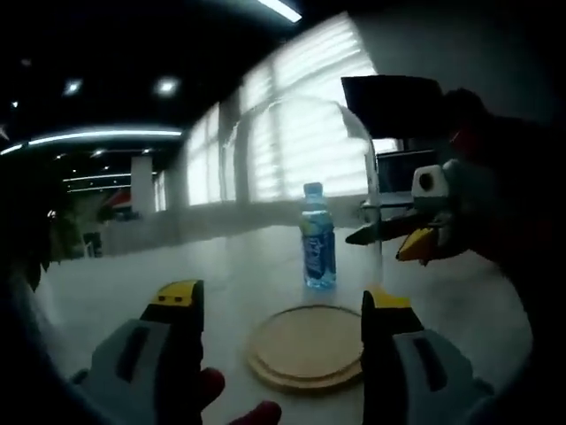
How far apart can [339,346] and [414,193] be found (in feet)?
0.767

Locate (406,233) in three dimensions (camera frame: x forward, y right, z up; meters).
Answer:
(0.240, 0.181, -0.041)

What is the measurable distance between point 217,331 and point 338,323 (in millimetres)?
175

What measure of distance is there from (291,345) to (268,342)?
1.15 inches

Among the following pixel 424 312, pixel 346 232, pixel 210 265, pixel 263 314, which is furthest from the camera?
pixel 346 232

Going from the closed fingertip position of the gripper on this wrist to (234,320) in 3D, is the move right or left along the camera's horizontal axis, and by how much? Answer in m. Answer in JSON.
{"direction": "left", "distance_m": 0.082}

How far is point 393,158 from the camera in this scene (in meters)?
0.905

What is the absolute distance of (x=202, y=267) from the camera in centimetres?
52.7

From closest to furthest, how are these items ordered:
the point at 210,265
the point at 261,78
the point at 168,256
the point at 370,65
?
the point at 210,265 < the point at 168,256 < the point at 370,65 < the point at 261,78

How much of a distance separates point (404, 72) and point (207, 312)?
5.747 feet

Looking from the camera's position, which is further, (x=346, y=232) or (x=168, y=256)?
(x=346, y=232)

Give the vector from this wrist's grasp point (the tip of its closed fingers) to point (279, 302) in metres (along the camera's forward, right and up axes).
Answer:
(0.188, -0.010, -0.126)

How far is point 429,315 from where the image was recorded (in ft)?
0.574

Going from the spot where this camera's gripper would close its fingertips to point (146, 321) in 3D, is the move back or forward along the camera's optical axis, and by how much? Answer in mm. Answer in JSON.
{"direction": "back", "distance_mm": 71}

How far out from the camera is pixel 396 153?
89.1 cm

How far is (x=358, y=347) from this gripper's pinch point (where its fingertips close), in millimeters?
138

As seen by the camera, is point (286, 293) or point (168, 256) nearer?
point (286, 293)

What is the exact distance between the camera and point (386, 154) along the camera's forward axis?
0.933 meters

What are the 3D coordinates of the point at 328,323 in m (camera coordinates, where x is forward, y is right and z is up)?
(0.211, 0.056, -0.157)

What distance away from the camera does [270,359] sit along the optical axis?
0.504 feet

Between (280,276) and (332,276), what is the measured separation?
145 mm

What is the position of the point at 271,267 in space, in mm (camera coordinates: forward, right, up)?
(503, -44, -172)

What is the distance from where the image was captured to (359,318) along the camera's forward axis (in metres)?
0.209

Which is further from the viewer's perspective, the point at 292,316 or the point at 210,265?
the point at 210,265

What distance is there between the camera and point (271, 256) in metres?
0.616

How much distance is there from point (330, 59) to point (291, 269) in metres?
1.875

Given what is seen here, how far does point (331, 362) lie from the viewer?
0.138m
